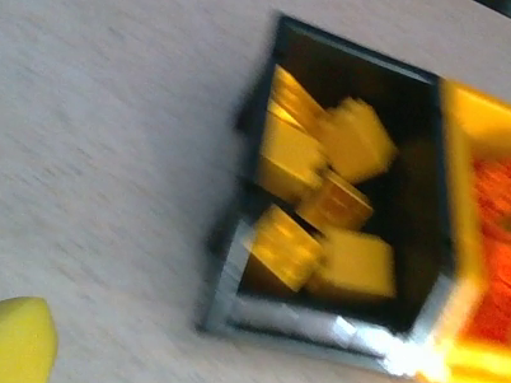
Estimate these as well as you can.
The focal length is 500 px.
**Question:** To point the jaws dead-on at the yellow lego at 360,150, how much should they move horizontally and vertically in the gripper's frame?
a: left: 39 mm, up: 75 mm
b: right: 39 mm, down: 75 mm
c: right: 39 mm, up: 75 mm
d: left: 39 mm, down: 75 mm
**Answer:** b

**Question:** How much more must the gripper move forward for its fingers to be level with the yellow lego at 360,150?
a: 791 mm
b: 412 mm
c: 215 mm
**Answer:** c

